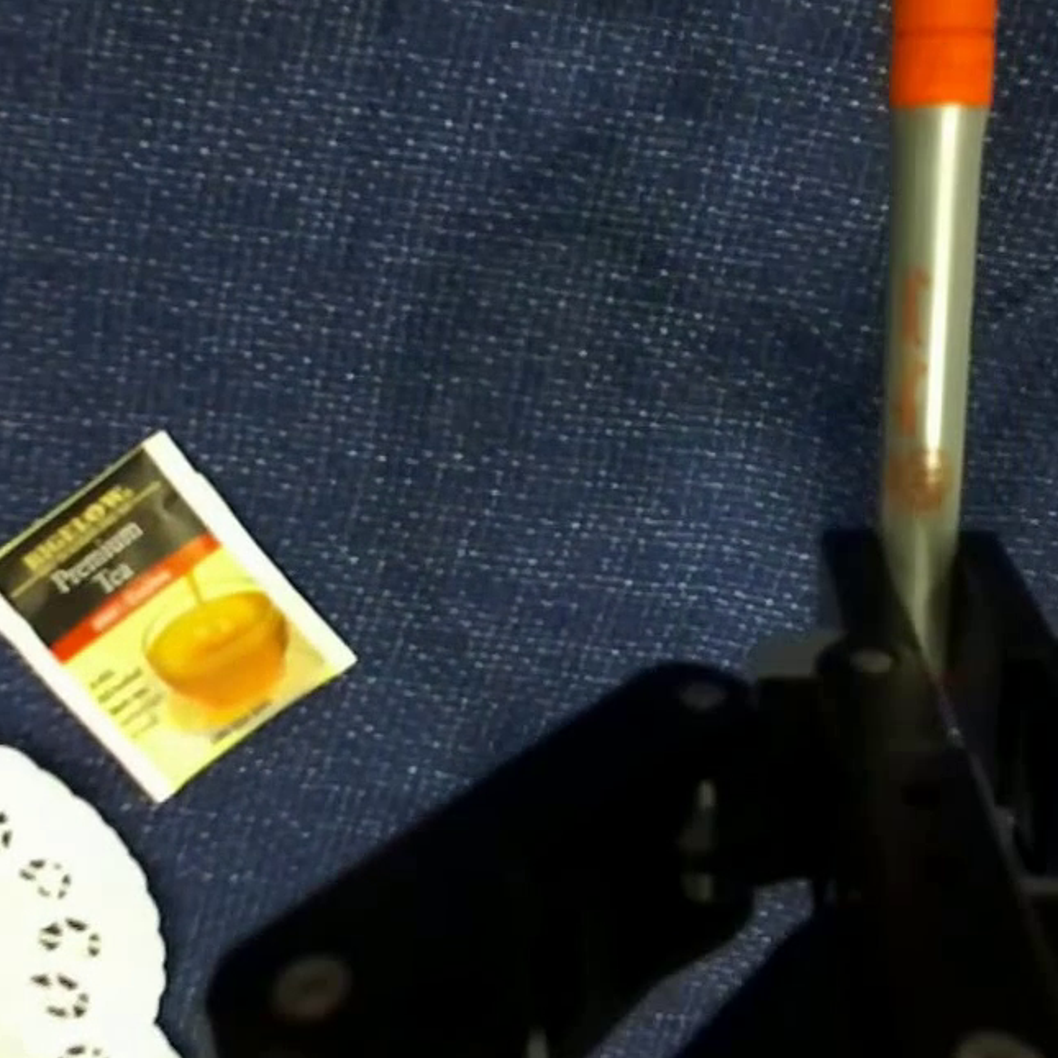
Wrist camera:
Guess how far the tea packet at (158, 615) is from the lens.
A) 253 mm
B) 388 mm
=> A
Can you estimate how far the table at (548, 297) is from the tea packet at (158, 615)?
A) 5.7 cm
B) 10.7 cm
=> B
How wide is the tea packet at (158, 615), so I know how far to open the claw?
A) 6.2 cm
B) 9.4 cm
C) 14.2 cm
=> A
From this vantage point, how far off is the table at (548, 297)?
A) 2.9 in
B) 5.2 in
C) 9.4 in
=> C
